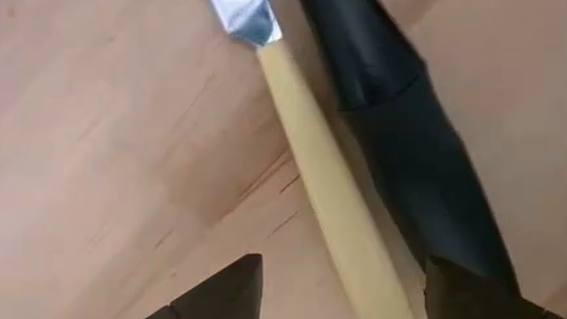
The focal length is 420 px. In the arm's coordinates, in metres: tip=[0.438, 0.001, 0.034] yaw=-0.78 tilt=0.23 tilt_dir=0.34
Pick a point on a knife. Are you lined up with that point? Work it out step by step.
Knife: at (334, 224)
Going straight down, the gripper lands at: (329, 236)
Error right in the picture ≈ 0.001 m
Error up in the picture ≈ 0.004 m
Picture right, in the arm's axes = (cos(yaw), sin(yaw)) = (cos(-0.78), sin(-0.78)) = (0.711, -0.703)
Picture up, in the arm's axes = (-sin(yaw), cos(yaw)) = (0.703, 0.711)
Move = error right × picture right + error up × picture up = 0.001 × (0.711, -0.703) + 0.004 × (0.703, 0.711) = (0.004, 0.002) m
New position = tip + move = (0.438, 0.001) + (0.004, 0.002) = (0.442, 0.003) m
Length of the move = √(0.004² + 0.002²) = 0.004 m
Lined up (within 0.02 m)? 0.004 < 0.02, so yes
